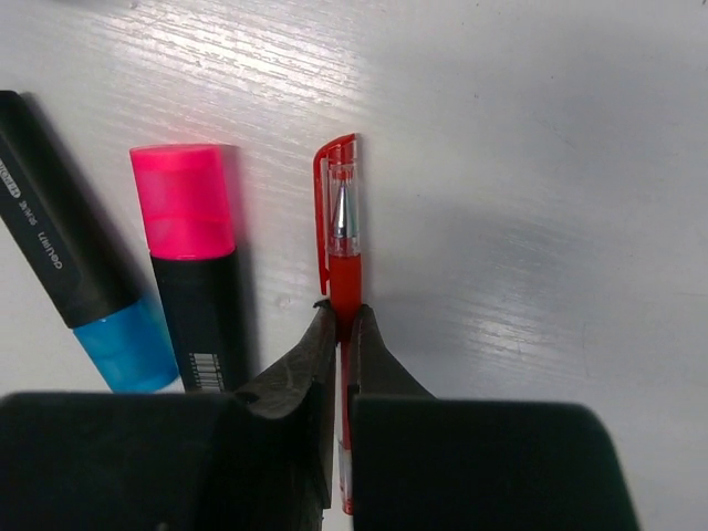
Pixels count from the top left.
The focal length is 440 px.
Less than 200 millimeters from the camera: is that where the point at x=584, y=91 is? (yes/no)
yes
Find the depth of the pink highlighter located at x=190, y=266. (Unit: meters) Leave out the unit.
0.131
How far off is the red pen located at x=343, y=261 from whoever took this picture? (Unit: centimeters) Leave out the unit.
13.8
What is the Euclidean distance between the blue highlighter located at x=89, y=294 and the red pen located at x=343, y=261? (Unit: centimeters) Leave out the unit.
8.3
